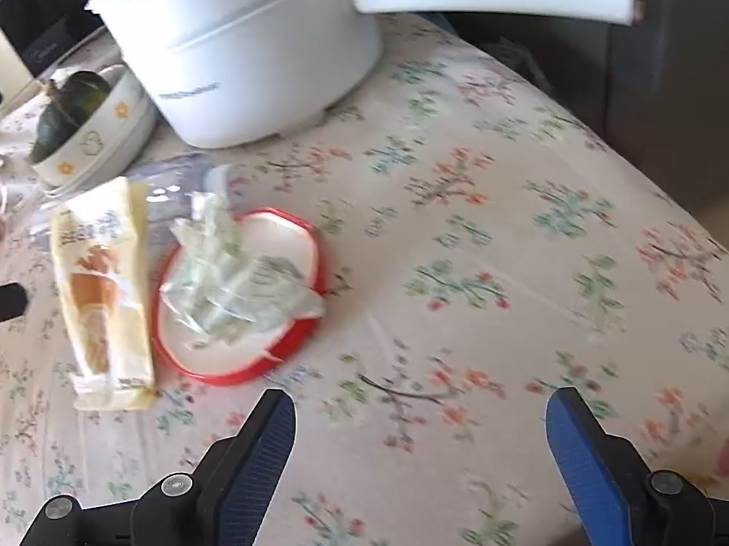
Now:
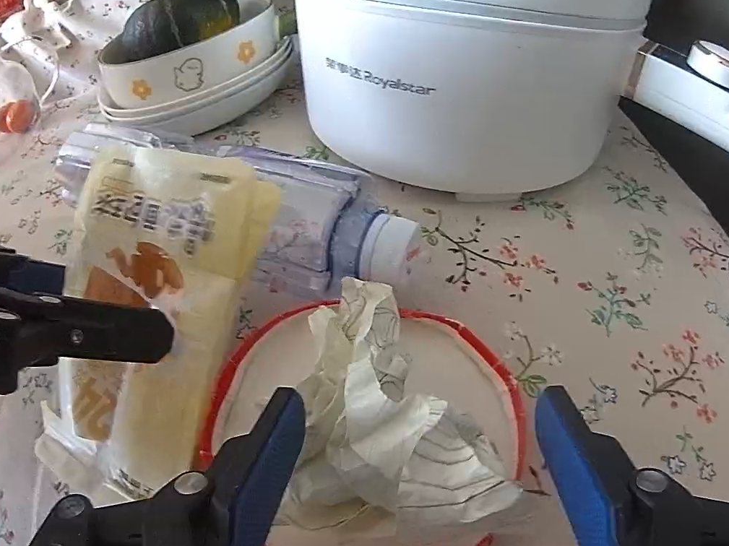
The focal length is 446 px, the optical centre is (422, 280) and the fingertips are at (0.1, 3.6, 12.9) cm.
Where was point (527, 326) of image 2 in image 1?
[328, 194]
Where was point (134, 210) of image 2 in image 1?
[81, 233]
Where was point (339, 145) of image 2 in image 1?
[196, 140]
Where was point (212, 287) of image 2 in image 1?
[130, 248]
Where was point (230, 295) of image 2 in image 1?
[138, 246]
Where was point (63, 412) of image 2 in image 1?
[82, 370]
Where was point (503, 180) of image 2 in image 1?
[297, 111]
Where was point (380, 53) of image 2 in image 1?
[183, 78]
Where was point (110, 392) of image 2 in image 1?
[102, 338]
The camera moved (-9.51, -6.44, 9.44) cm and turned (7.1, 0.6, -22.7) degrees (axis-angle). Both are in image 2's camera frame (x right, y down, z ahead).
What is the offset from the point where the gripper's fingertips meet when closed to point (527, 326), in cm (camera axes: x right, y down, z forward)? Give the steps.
Same point in image 1: (328, 194)
Lens distortion: small
Without the rotation = (328, 194) rotated by (-7.1, -0.6, 22.7) degrees = (354, 219)
Shift in x = 354 - 527 = -173 px
Pixels from centre = 354 - 422 = -68 px
Depth = (focal length × move right - pixels from centre × move ahead) / shift = (446 × (-9.51) - (-68) × 9.44) / (-173) = (-4241.46 - (-641.92)) / (-173) = -3599.54 / (-173) = 20.8 cm
Right of the camera = (x - centre x) × depth / focal length = (527 - 422) × 20.8 / 446 = 4.9 cm
Down from the camera = (y - centre y) × depth / focal length = (326 - 280) × 20.8 / 446 = 2.1 cm
Offset = (right, down, depth) - fingertips = (4.9, 2.1, 20.8) - (0.1, 3.6, 12.9) = (4.8, -1.5, 7.9) cm
Would closing now pinch that exact spot? no
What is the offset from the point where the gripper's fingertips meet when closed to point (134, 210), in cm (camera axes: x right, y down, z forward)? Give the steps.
Same point in image 1: (81, 233)
Lens distortion: too large to triangulate
Estimated depth ≈ 15.2 cm
Right of the camera ≈ -11.6 cm
Down from the camera ≈ -2.8 cm
Offset = (right, down, depth) - fingertips = (-11.6, -2.8, 15.2) - (0.1, 3.6, 12.9) = (-11.7, -6.4, 2.3) cm
Would closing now pinch that exact spot? no
